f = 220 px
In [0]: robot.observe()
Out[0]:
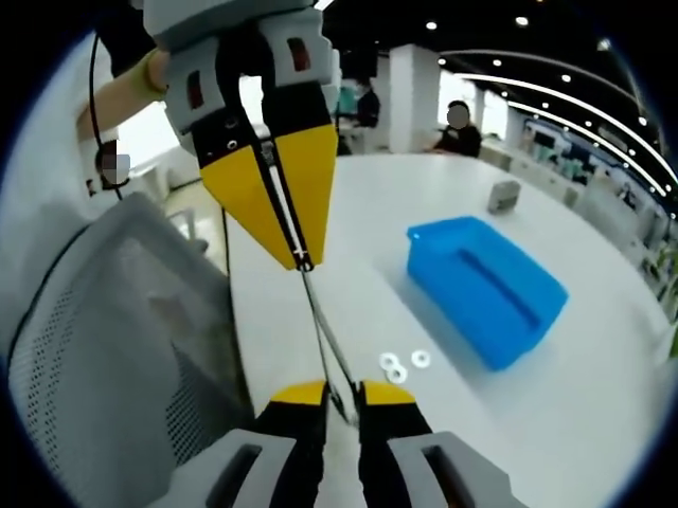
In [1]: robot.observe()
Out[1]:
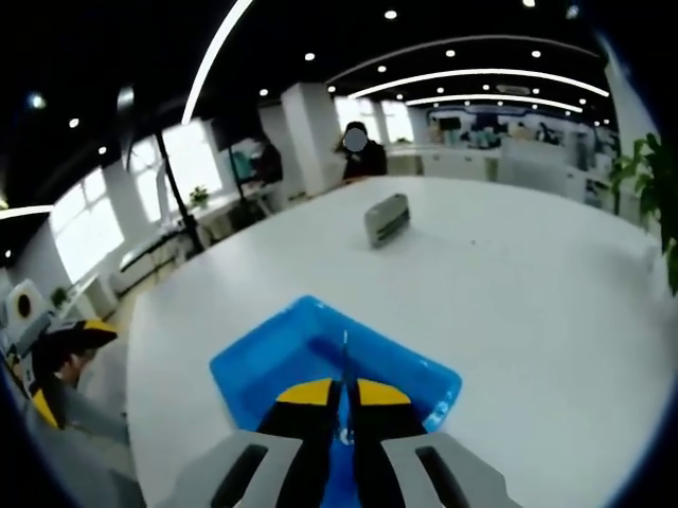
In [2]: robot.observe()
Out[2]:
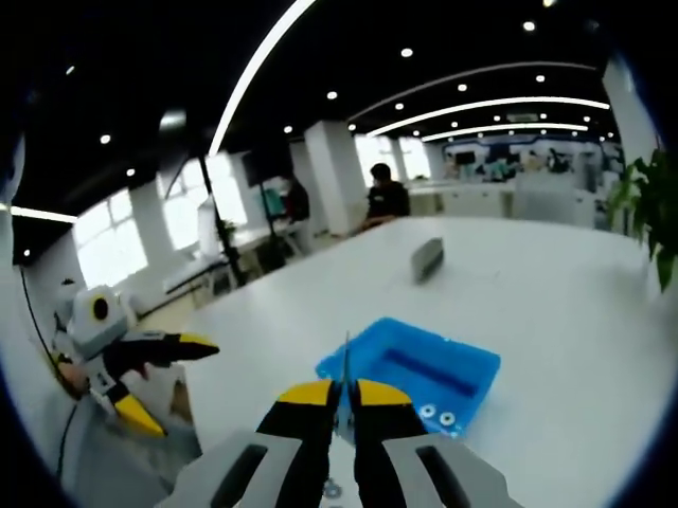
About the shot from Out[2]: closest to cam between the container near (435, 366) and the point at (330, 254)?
container near (435, 366)
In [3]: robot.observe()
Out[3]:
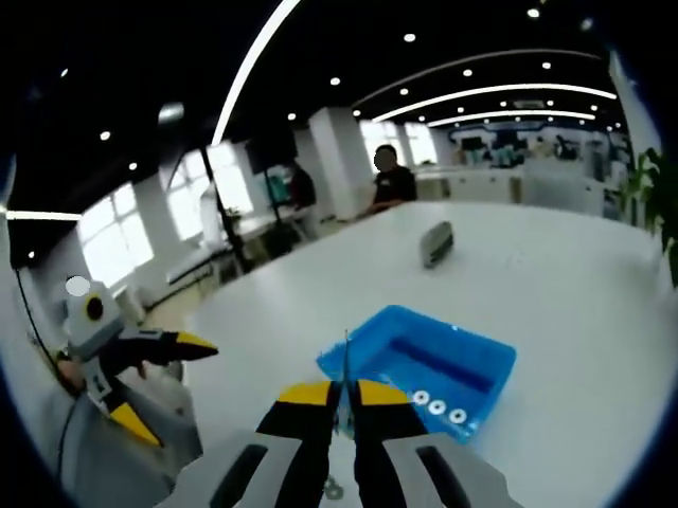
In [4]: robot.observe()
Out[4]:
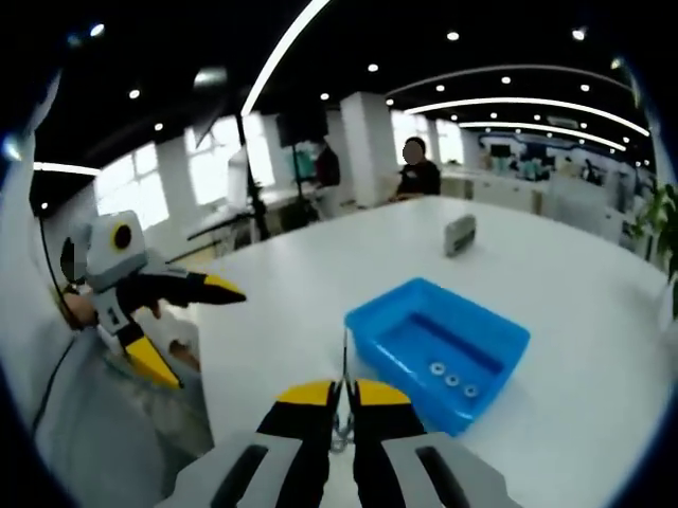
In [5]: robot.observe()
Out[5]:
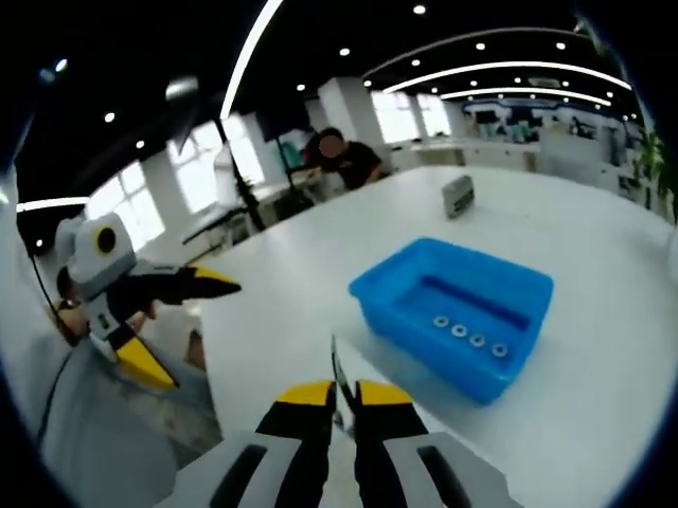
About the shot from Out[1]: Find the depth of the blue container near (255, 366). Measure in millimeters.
196
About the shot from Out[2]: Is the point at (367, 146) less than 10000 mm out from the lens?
Yes
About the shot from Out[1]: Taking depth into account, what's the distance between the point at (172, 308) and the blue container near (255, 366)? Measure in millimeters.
327
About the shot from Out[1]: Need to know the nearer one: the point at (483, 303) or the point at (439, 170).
point at (483, 303)
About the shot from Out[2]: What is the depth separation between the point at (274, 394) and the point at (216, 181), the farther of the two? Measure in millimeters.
3160
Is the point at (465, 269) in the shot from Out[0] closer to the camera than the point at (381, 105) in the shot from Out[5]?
Yes
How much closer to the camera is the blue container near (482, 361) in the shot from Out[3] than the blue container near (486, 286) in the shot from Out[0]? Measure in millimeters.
49
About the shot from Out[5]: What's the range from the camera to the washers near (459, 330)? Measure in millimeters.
192
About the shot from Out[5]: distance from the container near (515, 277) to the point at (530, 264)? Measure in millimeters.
116
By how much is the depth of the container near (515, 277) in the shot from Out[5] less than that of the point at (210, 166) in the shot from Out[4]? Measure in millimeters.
2971
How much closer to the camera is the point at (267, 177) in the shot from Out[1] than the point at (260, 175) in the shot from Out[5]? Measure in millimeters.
1580
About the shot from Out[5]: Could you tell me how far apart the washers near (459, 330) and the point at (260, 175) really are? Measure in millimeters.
4297
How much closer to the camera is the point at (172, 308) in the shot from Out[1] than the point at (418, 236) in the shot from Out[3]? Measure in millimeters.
271
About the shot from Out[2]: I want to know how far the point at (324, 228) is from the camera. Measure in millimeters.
4682
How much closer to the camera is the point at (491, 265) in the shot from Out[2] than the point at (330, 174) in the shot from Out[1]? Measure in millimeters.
3203
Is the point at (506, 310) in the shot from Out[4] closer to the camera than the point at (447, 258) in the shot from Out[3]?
Yes
